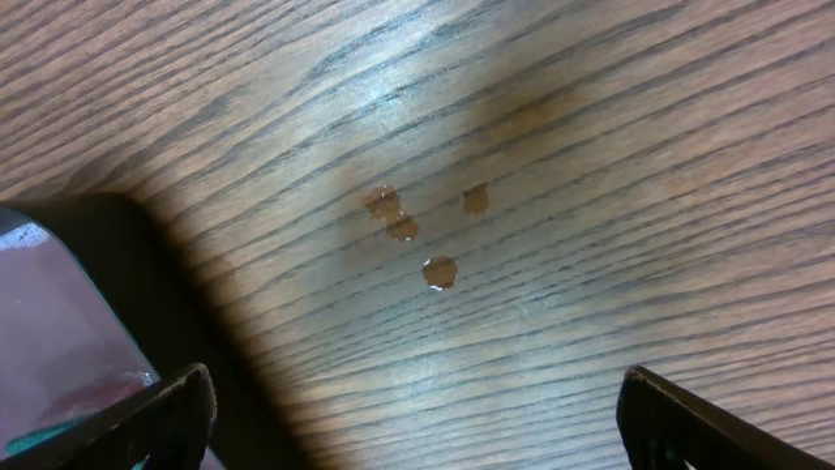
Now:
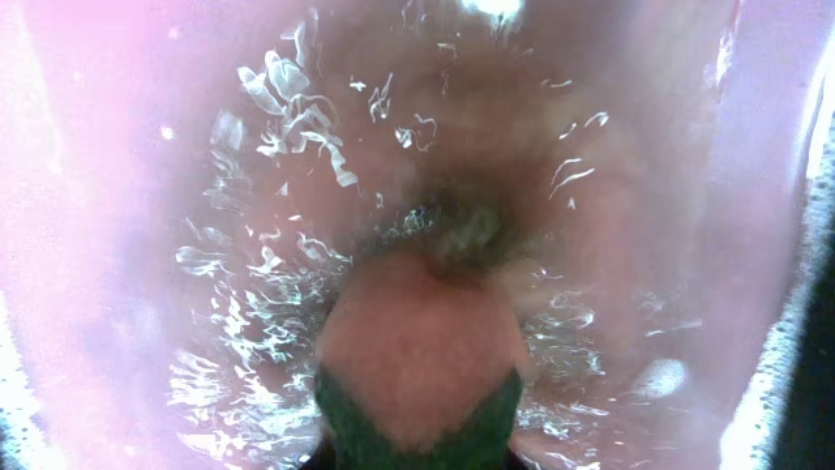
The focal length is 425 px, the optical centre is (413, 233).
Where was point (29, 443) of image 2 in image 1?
out of view
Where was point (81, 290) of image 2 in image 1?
out of view
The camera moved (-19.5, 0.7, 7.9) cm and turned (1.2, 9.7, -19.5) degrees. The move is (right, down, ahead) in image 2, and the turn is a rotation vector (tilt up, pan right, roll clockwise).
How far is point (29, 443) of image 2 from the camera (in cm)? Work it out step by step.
In image 1: out of view, so can't triangulate
Depth ≈ 10.0 cm
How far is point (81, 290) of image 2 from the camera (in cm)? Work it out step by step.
In image 1: out of view, so can't triangulate
Depth ≈ 8.7 cm
